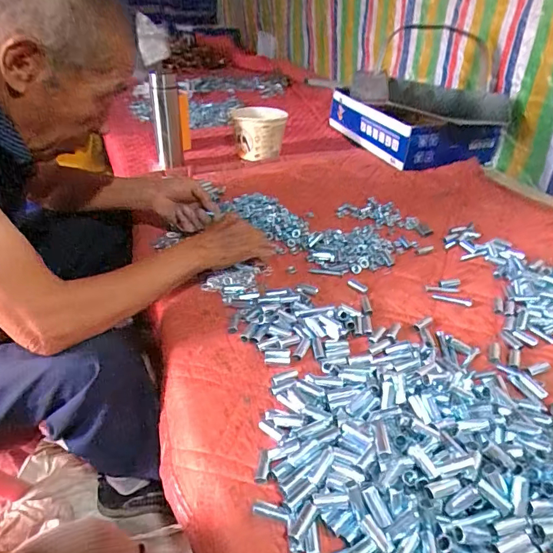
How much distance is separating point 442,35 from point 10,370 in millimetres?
1391

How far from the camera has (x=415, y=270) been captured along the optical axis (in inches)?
29.83

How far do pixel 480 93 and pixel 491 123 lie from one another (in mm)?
112

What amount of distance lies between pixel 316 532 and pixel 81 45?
2.035 ft

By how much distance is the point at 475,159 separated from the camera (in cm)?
117.3

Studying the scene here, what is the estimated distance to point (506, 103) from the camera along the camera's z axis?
1137mm

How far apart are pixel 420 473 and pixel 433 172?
0.86 meters

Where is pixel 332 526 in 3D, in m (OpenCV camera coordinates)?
(0.051, 0.228, 0.400)

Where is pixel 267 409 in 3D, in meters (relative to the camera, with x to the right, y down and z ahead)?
(-0.010, 0.156, 0.514)

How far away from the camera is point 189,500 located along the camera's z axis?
18.42 inches

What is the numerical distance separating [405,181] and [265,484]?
33.43 inches

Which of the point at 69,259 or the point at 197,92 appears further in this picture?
the point at 197,92

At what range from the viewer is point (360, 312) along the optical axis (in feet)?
2.15

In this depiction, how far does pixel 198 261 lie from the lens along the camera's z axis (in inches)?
25.06

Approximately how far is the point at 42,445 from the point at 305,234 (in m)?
0.73

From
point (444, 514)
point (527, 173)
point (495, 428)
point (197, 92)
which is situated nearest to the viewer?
point (444, 514)

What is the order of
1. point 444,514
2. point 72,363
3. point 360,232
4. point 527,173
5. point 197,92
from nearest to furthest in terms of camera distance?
1. point 444,514
2. point 72,363
3. point 360,232
4. point 527,173
5. point 197,92

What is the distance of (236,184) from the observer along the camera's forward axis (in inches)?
41.07

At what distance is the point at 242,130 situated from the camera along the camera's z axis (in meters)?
1.10

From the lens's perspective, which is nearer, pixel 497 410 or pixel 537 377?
pixel 497 410

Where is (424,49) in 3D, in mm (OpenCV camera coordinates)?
(478, -734, 1416)

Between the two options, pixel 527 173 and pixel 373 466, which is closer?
pixel 373 466

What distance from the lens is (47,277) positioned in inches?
20.48
